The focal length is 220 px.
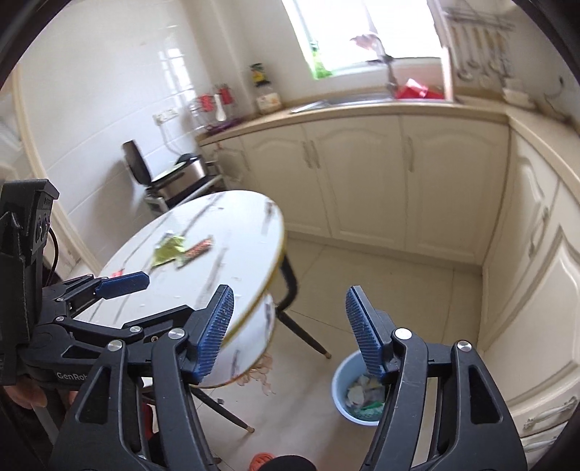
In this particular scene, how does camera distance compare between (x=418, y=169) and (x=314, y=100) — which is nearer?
(x=418, y=169)

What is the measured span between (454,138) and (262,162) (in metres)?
0.903

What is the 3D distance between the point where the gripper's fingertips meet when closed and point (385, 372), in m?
0.076

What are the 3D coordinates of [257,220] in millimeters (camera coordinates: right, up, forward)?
(-54, 24, 401)

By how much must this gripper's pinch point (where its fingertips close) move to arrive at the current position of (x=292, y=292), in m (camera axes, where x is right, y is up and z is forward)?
(0.011, -0.103, 0.393)

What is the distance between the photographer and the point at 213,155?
129.3 cm

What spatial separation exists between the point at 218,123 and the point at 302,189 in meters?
0.732

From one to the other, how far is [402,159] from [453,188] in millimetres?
227

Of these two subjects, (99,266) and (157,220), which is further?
(99,266)

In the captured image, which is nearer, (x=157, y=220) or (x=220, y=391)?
(x=157, y=220)

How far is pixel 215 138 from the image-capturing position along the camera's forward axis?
119.7 cm

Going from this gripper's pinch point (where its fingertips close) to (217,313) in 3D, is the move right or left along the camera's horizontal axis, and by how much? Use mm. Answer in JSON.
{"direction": "left", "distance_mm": 33}

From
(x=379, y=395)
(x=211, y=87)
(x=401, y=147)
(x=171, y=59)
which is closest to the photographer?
(x=379, y=395)

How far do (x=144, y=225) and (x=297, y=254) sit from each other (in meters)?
0.938

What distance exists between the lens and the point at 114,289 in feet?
0.507

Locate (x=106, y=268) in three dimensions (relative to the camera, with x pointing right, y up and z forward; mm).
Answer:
(-521, -99, 479)

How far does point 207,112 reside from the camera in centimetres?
119.9

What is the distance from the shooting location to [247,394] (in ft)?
2.386

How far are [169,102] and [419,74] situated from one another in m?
1.441

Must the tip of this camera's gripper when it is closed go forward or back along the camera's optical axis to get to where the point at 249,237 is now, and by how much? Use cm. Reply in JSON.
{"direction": "forward", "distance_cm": 23.6}

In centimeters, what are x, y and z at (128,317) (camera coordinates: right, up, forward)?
(-27.0, -14.3, 29.0)

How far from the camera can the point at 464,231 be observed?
706mm

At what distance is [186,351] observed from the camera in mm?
71

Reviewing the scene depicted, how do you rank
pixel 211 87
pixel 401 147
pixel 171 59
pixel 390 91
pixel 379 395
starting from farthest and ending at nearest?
pixel 211 87 > pixel 171 59 > pixel 390 91 > pixel 401 147 > pixel 379 395

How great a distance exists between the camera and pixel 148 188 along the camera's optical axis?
39.12 inches

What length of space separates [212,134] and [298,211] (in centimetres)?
75.2

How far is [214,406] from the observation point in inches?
17.88
